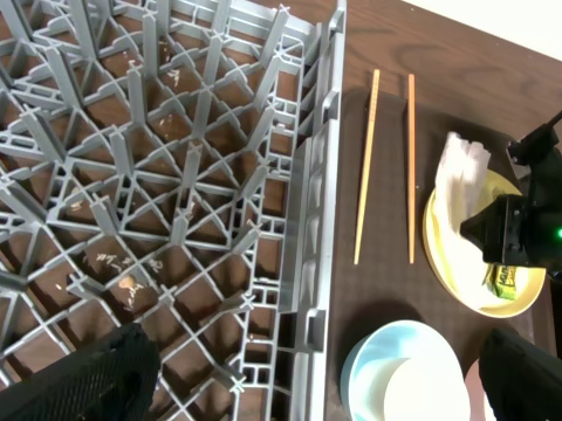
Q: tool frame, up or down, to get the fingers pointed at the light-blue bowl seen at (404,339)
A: Down
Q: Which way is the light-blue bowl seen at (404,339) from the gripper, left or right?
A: Right
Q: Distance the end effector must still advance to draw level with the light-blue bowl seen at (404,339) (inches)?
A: 7.8 in
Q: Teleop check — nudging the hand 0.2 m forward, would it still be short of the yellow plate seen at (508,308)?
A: Yes
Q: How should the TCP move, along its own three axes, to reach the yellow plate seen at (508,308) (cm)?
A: 22.8 cm to the right, 22.8 cm down, 28.1 cm forward
